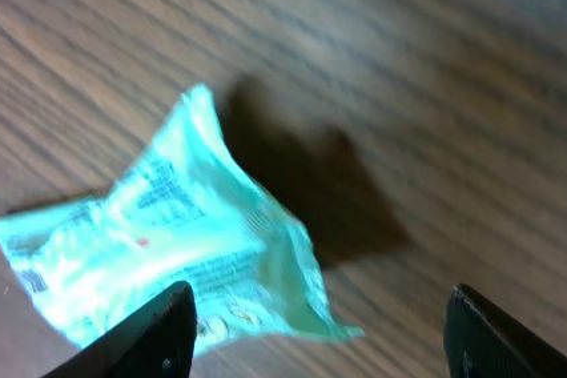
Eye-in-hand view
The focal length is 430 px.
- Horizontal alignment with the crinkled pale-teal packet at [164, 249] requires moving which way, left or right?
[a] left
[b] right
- a
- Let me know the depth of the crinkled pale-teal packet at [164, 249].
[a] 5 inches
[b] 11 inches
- a
